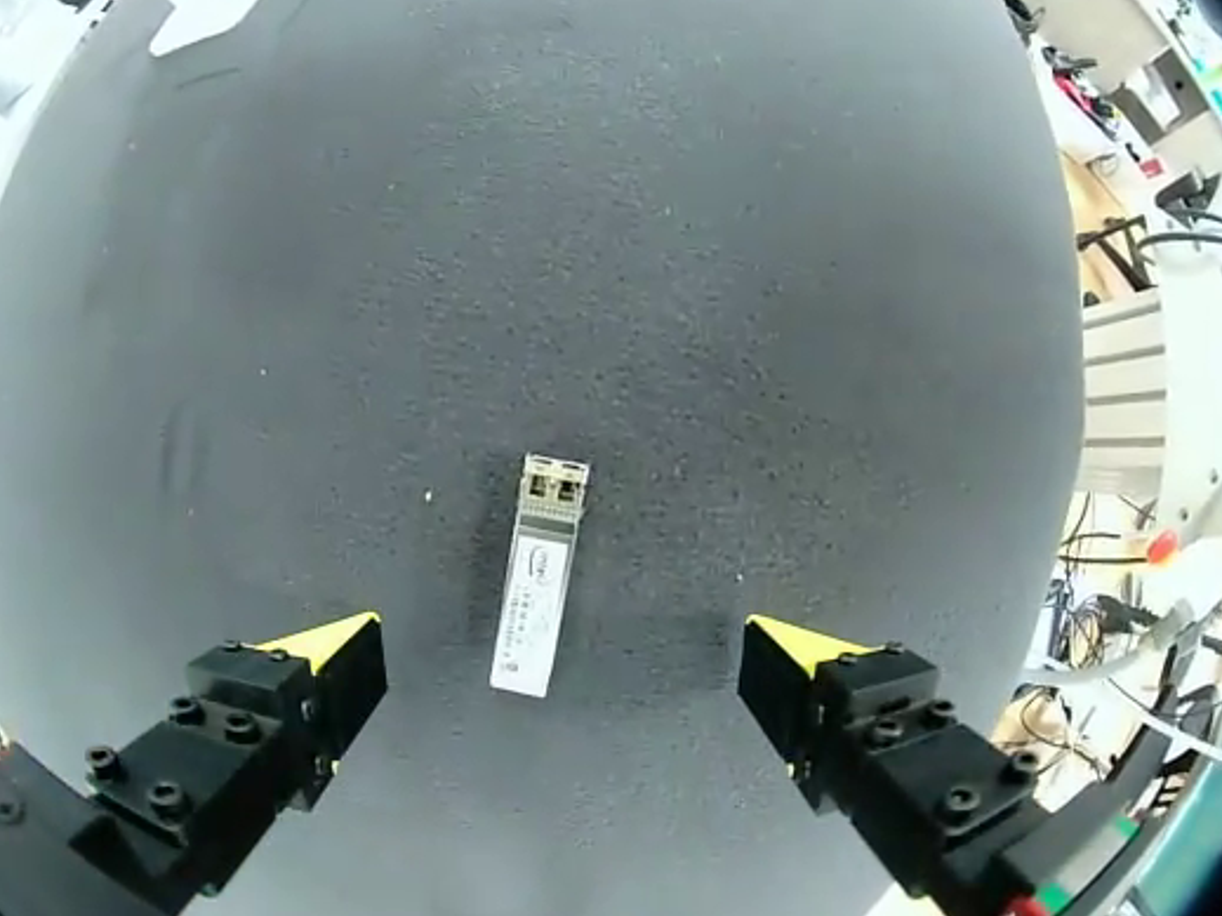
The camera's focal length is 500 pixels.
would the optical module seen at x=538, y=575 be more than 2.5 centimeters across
no
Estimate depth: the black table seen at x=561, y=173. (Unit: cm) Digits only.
11.4
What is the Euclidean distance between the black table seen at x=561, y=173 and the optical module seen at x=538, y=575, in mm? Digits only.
98
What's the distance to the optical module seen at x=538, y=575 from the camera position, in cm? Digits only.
10.4
